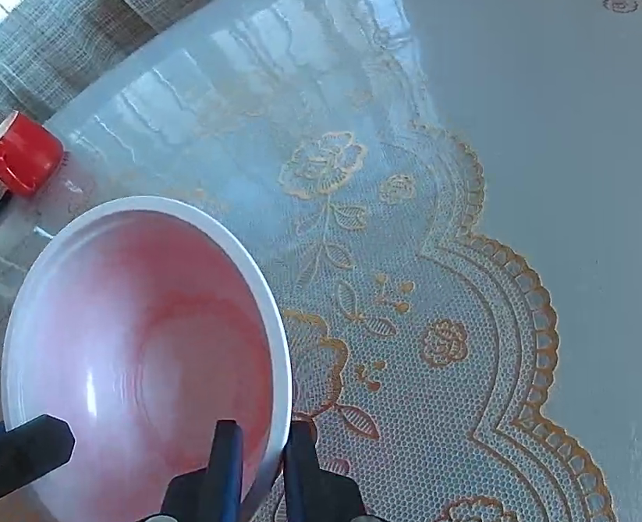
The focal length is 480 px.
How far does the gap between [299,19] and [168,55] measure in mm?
213

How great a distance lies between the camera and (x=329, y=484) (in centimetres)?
9.0

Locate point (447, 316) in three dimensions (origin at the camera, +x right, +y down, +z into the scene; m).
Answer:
(0.054, 0.023, 0.198)

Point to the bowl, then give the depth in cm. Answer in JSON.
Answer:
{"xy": [147, 371], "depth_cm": 17.6}

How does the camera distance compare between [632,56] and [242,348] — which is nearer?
[242,348]

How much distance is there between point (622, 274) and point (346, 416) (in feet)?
0.432

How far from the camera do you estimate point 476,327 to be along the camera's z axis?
18.9 cm

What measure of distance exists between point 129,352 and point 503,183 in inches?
7.38

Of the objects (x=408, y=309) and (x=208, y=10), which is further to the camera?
(x=208, y=10)

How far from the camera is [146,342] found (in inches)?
7.00

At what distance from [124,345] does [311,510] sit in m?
0.121

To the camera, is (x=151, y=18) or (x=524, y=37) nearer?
(x=524, y=37)

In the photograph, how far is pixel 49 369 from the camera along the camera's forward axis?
6.10 inches

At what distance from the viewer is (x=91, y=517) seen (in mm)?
130

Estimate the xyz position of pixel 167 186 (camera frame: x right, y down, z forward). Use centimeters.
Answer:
(-11.9, -6.0, 36.1)

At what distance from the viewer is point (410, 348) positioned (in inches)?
7.74

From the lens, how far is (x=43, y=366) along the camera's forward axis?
0.504ft

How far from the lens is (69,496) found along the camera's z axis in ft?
0.438
